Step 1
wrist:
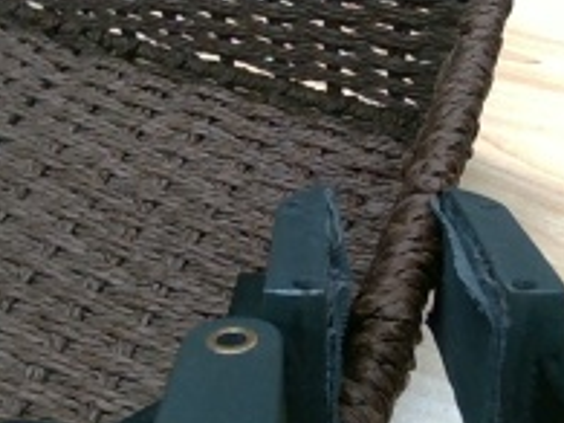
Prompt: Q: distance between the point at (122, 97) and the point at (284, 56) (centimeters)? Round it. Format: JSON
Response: {"answer_cm": 7}

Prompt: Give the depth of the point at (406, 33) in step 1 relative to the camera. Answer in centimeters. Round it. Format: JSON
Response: {"answer_cm": 21}

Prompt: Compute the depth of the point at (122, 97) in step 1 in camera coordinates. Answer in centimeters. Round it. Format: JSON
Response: {"answer_cm": 26}

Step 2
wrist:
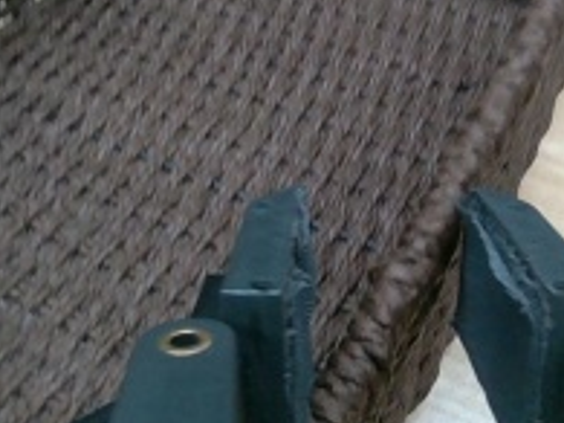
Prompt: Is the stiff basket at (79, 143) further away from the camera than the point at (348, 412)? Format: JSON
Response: {"answer": true}

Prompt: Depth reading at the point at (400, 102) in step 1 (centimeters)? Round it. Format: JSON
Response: {"answer_cm": 23}

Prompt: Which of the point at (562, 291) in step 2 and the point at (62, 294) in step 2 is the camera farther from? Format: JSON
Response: {"answer": "point at (62, 294) in step 2"}

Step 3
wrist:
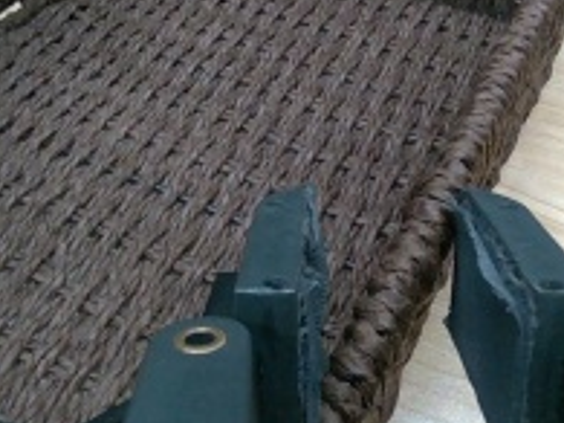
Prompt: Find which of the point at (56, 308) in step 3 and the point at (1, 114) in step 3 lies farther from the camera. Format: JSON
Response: {"answer": "point at (1, 114) in step 3"}

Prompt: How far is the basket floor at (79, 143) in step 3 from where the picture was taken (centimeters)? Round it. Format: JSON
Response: {"answer_cm": 27}

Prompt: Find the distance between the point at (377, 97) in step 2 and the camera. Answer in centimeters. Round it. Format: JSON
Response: {"answer_cm": 26}

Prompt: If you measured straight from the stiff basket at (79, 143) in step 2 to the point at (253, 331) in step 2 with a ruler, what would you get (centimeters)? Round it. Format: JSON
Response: {"answer_cm": 20}

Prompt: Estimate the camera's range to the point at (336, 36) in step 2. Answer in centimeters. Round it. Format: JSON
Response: {"answer_cm": 28}

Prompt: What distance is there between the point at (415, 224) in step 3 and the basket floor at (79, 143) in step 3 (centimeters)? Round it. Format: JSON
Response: {"answer_cm": 20}

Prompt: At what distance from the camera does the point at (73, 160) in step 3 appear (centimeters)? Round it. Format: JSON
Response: {"answer_cm": 26}

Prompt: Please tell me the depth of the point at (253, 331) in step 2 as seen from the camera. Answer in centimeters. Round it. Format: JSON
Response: {"answer_cm": 7}

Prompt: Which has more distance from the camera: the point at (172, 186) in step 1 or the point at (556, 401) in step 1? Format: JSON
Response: {"answer": "point at (172, 186) in step 1"}

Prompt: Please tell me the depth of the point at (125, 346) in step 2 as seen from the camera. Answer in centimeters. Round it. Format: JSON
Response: {"answer_cm": 20}

